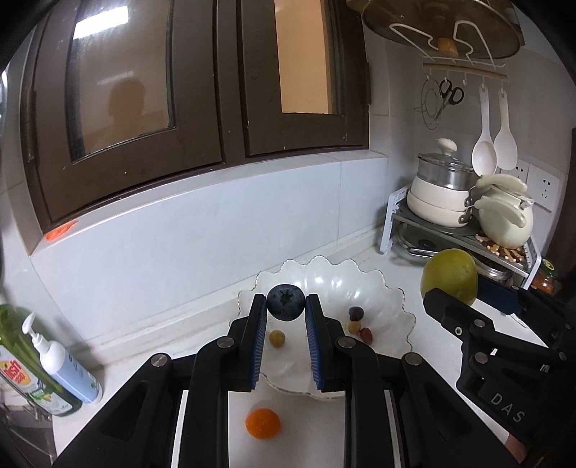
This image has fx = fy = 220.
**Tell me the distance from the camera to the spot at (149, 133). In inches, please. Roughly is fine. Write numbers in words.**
Eleven inches.

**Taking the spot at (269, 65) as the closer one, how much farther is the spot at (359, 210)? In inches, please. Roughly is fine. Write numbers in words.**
Eight inches.

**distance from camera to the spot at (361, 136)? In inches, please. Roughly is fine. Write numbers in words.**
Twenty inches.

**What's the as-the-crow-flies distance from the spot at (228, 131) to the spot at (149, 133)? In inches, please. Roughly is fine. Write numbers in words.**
Five inches.

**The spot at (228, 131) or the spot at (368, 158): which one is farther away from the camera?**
The spot at (368, 158).

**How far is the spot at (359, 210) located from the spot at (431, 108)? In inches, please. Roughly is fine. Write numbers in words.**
Thirteen inches.

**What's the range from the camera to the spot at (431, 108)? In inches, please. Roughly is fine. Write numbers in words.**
Fifteen inches.

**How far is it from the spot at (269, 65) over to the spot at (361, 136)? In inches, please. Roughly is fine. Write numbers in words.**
Twelve inches.

